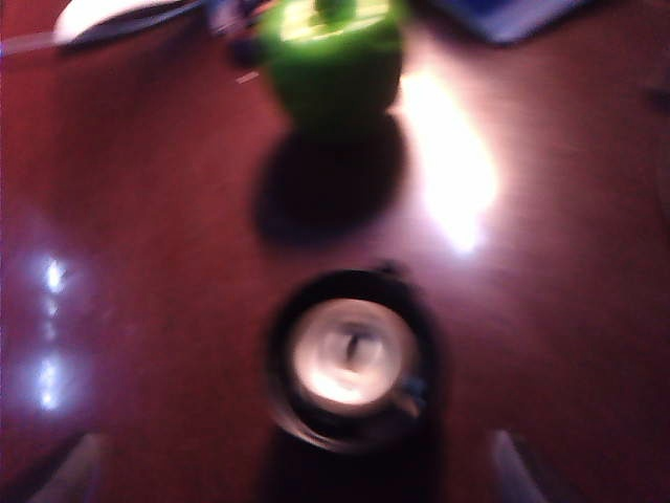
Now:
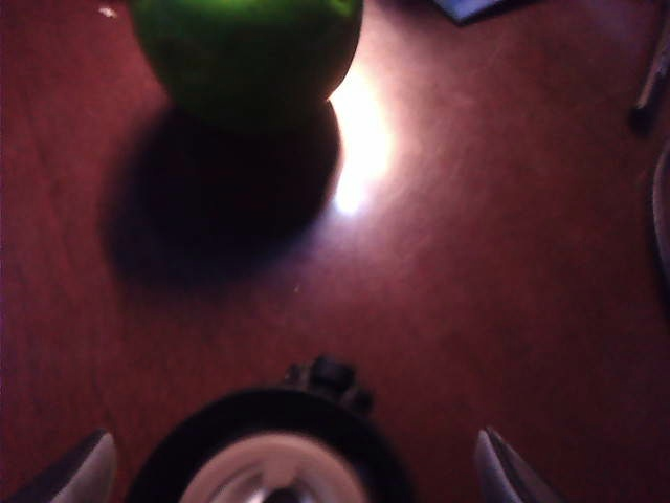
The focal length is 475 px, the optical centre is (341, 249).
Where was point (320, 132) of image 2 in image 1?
[394, 139]
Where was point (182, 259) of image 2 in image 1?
[301, 226]
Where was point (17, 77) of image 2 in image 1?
[192, 126]
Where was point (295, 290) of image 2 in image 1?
[377, 242]
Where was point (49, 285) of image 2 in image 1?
[219, 246]
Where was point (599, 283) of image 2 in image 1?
[620, 225]
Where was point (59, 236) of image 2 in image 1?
[223, 217]
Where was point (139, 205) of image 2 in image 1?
[272, 196]
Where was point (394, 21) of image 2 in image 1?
[450, 56]
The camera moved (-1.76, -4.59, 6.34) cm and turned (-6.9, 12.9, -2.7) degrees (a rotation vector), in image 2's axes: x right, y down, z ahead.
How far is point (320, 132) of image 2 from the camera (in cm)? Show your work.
Same point in image 1: (394, 139)
Lens distortion: small
With the camera's turn undone = (394, 139) rotated by (6.9, -12.9, 2.7) degrees = (293, 77)
Shift in y = 77 - 132 = -55 px
Pixels from centre = 77 - 249 = -172 px
Depth = (focal length × move down - pixels from centre × move ahead) / shift = (475 × (-4.59) - (-172) × 6.34) / (-55) = (-2180.25 - (-1090.48)) / (-55) = -1089.77 / (-55) = 19.8 cm
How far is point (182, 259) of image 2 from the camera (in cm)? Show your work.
Same point in image 1: (301, 226)
Lens distortion: small
With the camera's turn undone = (301, 226) rotated by (6.9, -12.9, 2.7) degrees = (190, 161)
Shift in y = 161 - 259 = -98 px
Pixels from centre = 161 - 249 = -88 px
Depth = (focal length × move down - pixels from centre × move ahead) / shift = (475 × (-4.59) - (-88) × 6.34) / (-98) = (-2180.25 - (-557.92)) / (-98) = -1622.33 / (-98) = 16.6 cm
